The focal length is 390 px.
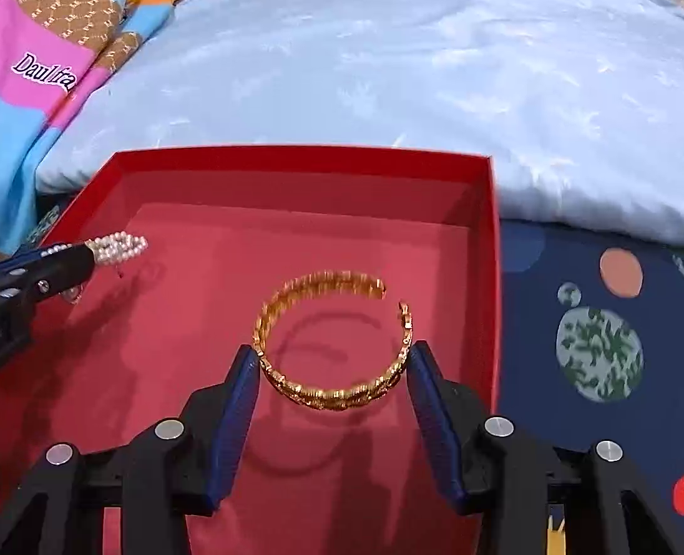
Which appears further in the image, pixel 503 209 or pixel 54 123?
pixel 54 123

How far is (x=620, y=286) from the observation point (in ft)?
0.564

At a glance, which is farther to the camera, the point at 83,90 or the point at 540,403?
the point at 83,90

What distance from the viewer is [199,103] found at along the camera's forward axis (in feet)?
0.928

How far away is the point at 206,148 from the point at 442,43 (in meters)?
0.245

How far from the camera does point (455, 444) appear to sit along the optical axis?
74mm

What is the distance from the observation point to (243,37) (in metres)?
0.371

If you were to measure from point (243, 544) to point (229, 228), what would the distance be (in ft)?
0.582

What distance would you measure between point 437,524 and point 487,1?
1.871ft

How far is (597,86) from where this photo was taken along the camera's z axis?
24.6cm

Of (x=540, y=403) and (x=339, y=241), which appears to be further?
(x=339, y=241)

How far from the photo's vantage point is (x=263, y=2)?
19.61 inches

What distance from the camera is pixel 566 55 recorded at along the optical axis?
28.7 centimetres

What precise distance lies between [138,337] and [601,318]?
246 millimetres

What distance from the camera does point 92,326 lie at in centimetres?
19.9

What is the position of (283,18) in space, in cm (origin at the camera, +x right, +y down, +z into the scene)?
(-7.4, -33.1, 41.1)

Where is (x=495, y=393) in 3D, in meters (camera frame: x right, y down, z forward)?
(0.046, 0.035, 0.105)
